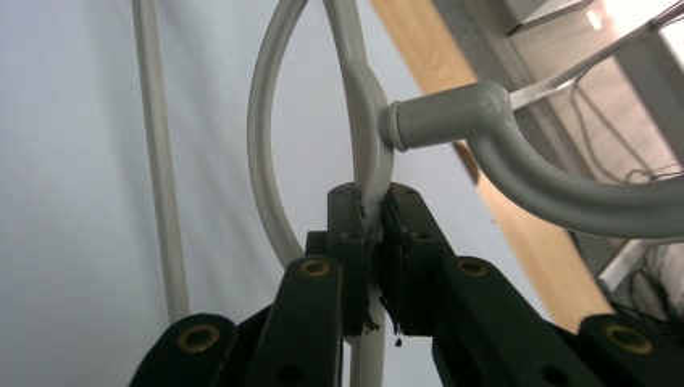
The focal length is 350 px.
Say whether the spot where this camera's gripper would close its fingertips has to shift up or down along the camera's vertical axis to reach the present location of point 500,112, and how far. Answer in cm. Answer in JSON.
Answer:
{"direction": "up", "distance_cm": 2.5}

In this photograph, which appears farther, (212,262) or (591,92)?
(591,92)

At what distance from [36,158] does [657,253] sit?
1.99 meters

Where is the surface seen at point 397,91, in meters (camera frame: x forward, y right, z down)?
(0.281, 0.045, -0.082)

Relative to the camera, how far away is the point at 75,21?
198mm

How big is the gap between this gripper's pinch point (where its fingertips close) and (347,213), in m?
0.03

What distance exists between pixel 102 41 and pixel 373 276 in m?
0.21

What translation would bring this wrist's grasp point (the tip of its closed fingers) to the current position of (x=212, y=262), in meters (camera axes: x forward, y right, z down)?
(0.082, -0.080, 0.032)

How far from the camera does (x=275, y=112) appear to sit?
23.3cm

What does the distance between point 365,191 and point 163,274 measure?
140 millimetres

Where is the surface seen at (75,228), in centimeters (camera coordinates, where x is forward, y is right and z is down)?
(17.3, -13.2, 1.7)

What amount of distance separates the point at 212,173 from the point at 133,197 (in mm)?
43

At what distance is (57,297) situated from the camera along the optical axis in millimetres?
163

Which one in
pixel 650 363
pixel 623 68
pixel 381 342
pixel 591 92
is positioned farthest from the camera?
pixel 591 92

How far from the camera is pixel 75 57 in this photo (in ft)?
0.63

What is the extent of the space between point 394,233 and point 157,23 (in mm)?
217

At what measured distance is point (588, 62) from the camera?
1.29 m

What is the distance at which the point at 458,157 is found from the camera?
0.29m

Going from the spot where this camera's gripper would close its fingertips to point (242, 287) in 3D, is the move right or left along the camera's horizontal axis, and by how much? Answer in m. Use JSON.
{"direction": "left", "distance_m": 0.064}

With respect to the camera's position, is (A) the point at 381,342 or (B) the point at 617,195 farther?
(A) the point at 381,342

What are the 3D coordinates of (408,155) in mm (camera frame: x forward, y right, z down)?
(268, 52, -29)

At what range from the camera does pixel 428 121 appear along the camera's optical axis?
8.5 cm

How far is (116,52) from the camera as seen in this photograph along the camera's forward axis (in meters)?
0.20

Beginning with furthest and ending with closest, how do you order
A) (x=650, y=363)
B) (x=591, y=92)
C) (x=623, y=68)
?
(x=591, y=92)
(x=623, y=68)
(x=650, y=363)

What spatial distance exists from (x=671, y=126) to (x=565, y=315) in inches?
54.29

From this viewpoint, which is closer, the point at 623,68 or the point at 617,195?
the point at 617,195

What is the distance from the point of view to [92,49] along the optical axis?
19.8cm
